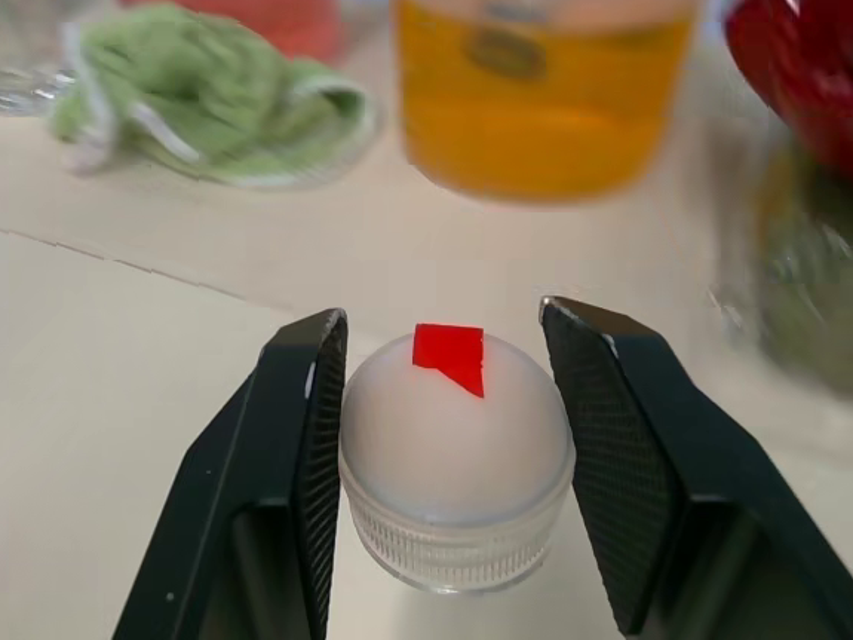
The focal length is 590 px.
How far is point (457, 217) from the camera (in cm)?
33.0
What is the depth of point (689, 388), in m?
0.065
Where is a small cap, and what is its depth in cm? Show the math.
Position in the image: (456, 455)
Edges: (447, 591), (466, 328)
Span in pixels = sqrt((466 - 447)^2 + (591 - 328)^2) = 264 px
Actual span ≈ 3.7 cm
Depth = focal length * actual span / span in pixels = 590 * 3.7 / 264 = 8.3 cm
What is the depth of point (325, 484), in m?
0.072
